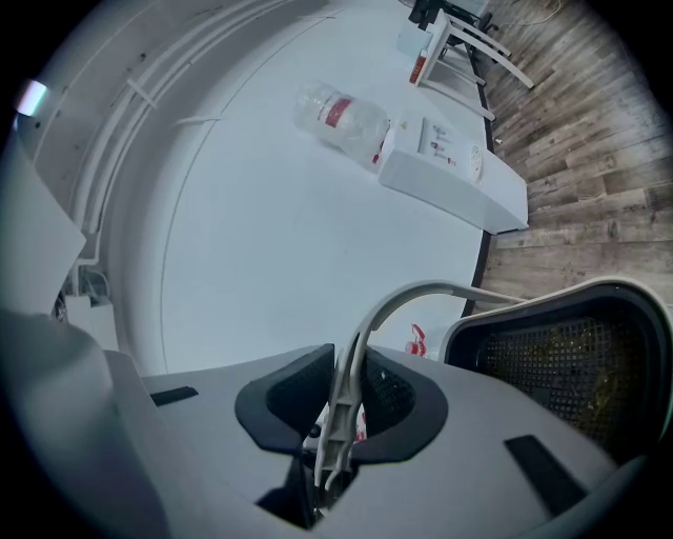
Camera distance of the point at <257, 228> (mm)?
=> roughly 815 mm
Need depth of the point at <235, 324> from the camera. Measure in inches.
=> roughly 33.4 in
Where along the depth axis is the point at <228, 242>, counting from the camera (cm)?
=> roughly 82.0 cm
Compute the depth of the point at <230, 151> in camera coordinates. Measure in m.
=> roughly 0.787 m
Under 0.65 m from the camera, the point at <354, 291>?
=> no
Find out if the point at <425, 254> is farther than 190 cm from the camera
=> no
